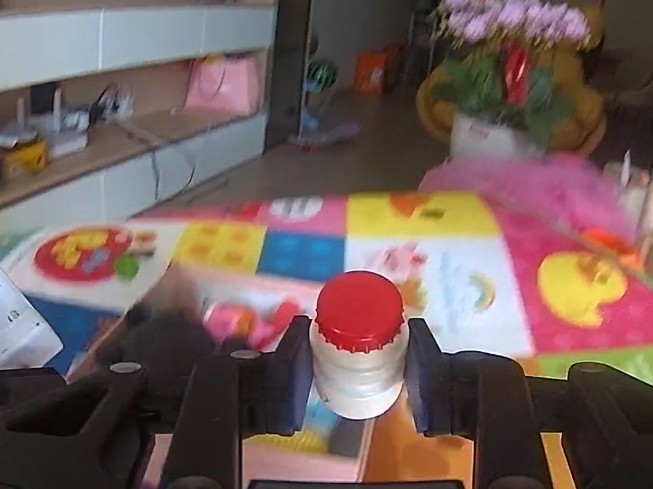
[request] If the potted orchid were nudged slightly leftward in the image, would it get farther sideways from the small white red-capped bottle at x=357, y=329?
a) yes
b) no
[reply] b
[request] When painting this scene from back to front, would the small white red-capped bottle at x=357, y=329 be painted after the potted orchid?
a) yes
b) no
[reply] a
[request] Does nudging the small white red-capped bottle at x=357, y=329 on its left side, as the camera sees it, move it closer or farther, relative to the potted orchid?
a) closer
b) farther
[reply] a
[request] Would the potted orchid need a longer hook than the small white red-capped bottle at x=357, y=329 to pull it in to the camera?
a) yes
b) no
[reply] a
